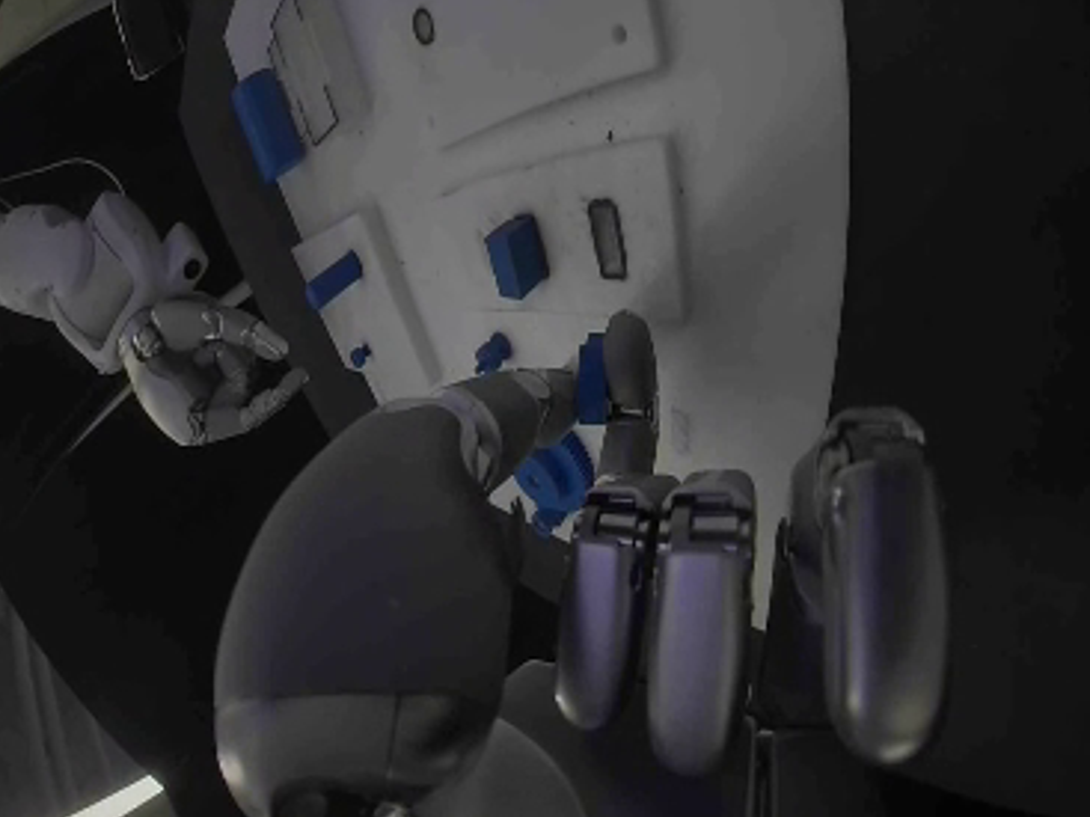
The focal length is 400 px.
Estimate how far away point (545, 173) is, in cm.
13.3
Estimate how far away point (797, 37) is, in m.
0.067
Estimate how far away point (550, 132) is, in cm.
13.0
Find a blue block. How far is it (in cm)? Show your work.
Location: (515, 254)
Edges: (494, 264), (546, 250)
Apparent size = √((546 − 494)² + (264 − 250)²) = 54 px
Real size ≈ 2.1 cm
Depth = focal length × real size / apparent size = 400 × 2.1 / 54 = 15.6 cm
